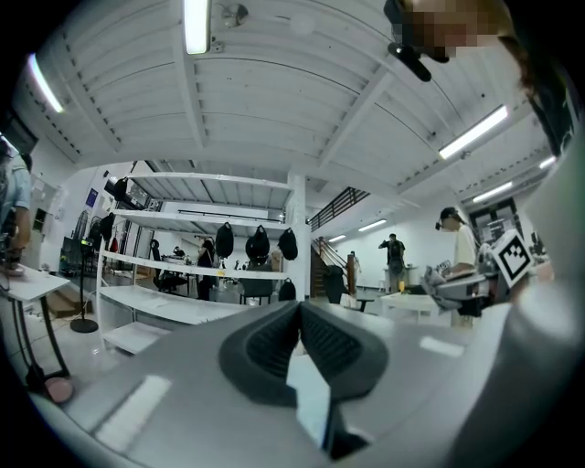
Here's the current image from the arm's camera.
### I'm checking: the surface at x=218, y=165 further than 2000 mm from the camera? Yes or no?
yes

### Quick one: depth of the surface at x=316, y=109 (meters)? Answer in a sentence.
The camera sees the surface at x=316, y=109 at a depth of 1.347 m.

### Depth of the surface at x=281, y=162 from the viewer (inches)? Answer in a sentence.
The camera sees the surface at x=281, y=162 at a depth of 78.4 in.

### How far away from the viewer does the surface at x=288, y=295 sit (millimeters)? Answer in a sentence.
The surface at x=288, y=295 lies at roughly 979 mm from the camera.

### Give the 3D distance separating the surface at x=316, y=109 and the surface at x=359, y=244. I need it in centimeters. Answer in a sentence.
A string stretched from the surface at x=316, y=109 to the surface at x=359, y=244 would measure 457.3 cm.

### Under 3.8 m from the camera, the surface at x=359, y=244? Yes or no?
no

